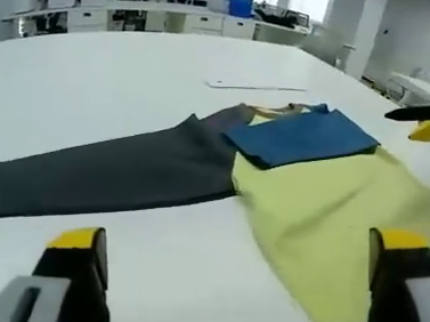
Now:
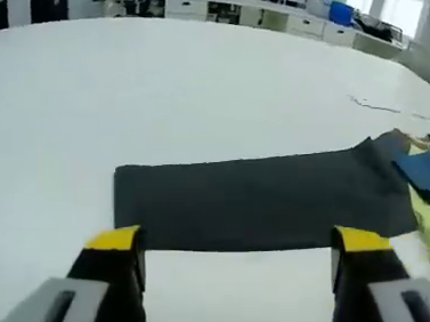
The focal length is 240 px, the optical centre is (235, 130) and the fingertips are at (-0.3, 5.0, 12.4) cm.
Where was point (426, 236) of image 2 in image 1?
[246, 200]
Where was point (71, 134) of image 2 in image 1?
out of view
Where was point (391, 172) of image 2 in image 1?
[218, 144]
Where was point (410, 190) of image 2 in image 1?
[236, 157]
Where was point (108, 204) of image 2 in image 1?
out of view
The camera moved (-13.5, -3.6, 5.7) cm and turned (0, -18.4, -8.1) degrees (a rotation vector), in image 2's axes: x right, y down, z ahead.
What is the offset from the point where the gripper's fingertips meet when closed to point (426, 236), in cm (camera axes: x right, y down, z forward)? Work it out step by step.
In image 1: (246, 200)
Lens distortion: too large to triangulate
Depth ≈ 18.7 cm
Right of the camera ≈ 21.7 cm
Down from the camera ≈ 12.1 cm
From the fingertips = (right, down, depth) − fingertips = (21.7, 12.1, 18.7) − (-0.3, 5.0, 12.4) = (22.0, 7.1, 6.3) cm
Between the fingers? no
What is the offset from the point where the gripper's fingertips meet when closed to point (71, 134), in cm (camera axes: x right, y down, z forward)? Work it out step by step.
In image 1: out of view, so can't triangulate
Depth ≈ 26.3 cm
Right of the camera ≈ -21.7 cm
Down from the camera ≈ 0.5 cm
From the fingertips = (right, down, depth) − fingertips = (-21.7, 0.5, 26.3) − (-0.3, 5.0, 12.4) = (-21.4, -4.5, 13.9) cm
Between the fingers? no
